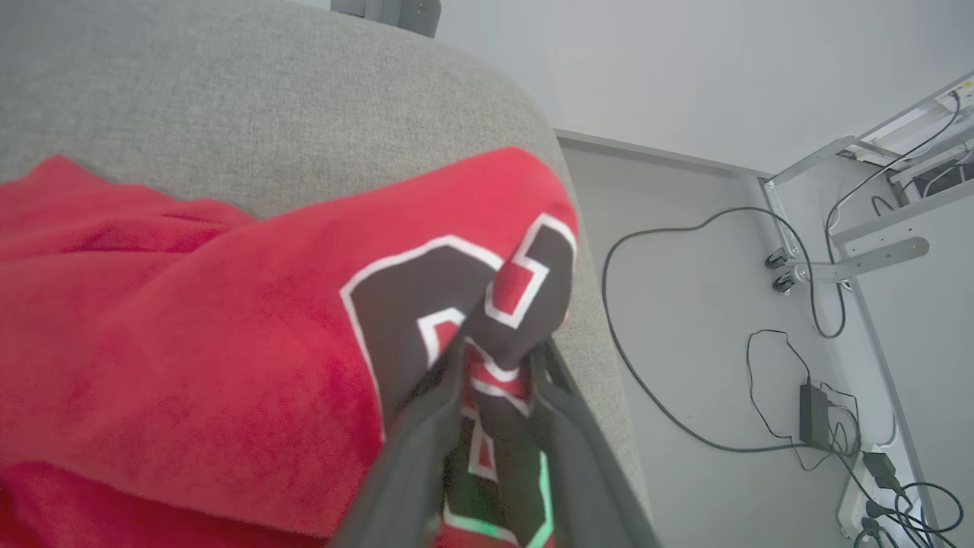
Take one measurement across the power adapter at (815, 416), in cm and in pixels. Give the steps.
Actual span ≈ 14.3 cm
Edges: (815, 388), (815, 447)
Span in pixels = 447 − 388 = 59 px
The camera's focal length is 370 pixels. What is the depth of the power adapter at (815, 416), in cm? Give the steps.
Distance from the camera = focal length × actual span / span in pixels = 370 × 14.3 / 59 = 89.7 cm
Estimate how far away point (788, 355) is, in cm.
93.5
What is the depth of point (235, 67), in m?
0.208
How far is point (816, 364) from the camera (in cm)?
94.5
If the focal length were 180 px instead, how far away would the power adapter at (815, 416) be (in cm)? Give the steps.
Distance from the camera = focal length × actual span / span in pixels = 180 × 14.3 / 59 = 43.6 cm
